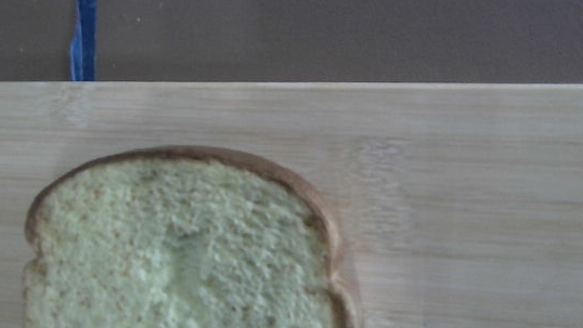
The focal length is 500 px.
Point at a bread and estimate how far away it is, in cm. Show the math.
Location: (186, 261)
Edges: (30, 262), (338, 262)
Size in the image = 338 − 30 = 308 px
Physical size ≈ 10.5 cm
Distance = focal length × physical size ÷ size in the image = 500 × 10.5 ÷ 308 = 17.0 cm
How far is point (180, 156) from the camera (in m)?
0.160
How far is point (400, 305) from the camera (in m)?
0.166
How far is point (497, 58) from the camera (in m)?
0.172
